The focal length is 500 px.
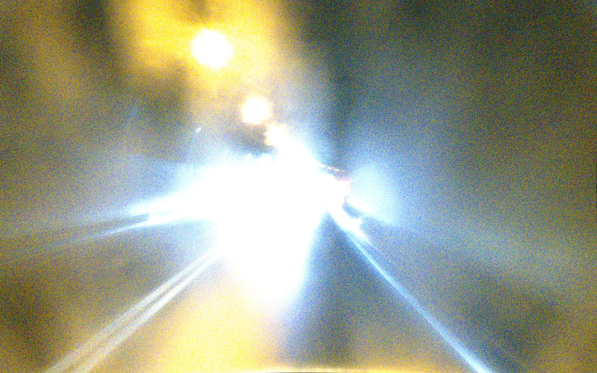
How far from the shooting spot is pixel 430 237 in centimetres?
1250

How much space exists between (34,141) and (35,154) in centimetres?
59

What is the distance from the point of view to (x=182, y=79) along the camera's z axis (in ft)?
57.2

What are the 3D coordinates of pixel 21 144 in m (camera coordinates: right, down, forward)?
(-7.24, -0.95, 12.91)

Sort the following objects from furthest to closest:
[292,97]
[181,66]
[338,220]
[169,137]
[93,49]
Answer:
[169,137]
[338,220]
[292,97]
[181,66]
[93,49]

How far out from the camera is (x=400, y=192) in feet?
56.0

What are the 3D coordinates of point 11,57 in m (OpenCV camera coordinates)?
(-6.79, -2.79, 11.68)

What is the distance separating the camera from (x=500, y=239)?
8.06 m

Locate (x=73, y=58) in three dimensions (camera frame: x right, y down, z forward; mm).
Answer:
(-6358, -3289, 13859)

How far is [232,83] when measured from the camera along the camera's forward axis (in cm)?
1831

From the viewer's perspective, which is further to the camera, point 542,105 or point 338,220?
point 338,220

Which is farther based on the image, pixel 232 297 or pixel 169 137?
pixel 169 137

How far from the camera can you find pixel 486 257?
28.1ft

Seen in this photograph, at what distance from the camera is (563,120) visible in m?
6.38

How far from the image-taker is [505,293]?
6712mm

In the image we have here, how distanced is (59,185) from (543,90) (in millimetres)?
13288

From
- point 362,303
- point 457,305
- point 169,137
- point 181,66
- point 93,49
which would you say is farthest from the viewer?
point 169,137

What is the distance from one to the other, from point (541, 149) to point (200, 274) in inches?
224

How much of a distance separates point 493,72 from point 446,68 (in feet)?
7.57

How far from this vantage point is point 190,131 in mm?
28502

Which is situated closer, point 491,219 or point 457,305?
point 457,305

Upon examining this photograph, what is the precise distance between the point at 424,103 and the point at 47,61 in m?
9.75

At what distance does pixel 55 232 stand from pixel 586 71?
1346cm
